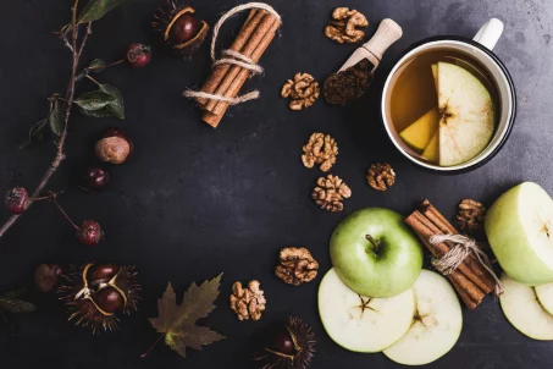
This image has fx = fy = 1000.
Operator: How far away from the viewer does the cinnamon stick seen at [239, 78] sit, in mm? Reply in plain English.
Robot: Around 732 millimetres.
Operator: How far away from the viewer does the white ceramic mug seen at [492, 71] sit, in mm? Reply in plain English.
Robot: Around 695 millimetres.
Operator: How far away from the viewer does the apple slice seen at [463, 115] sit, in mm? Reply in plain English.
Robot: Around 697 millimetres.
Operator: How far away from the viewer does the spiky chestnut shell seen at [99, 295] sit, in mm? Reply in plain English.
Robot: Around 697 millimetres.
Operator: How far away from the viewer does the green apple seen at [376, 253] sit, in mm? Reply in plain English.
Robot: Around 727 millimetres.
